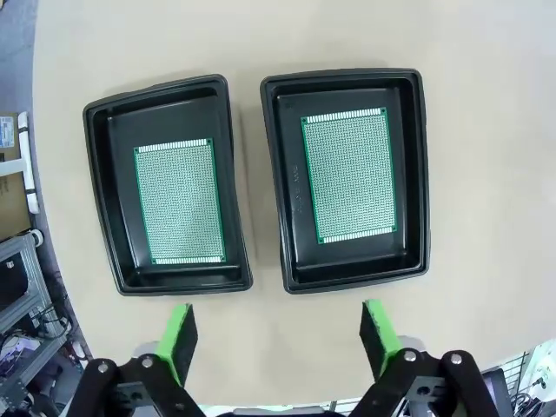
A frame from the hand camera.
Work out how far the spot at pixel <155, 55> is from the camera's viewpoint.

From the lens, the spot at pixel <155, 55> is about 25.6 cm away.

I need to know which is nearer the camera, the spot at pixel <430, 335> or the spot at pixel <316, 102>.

Weighing the spot at pixel <430, 335> against the spot at pixel <316, 102> for camera distance, the nearer is the spot at pixel <316, 102>.

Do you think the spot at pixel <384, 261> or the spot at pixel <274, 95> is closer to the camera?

Looking at the spot at pixel <384, 261> and the spot at pixel <274, 95>, what sits nearer the lens is the spot at pixel <274, 95>.

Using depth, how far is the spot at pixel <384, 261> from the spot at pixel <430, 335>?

The vector from the spot at pixel <384, 261> to the spot at pixel <430, 335> has a length of 13.6 cm.

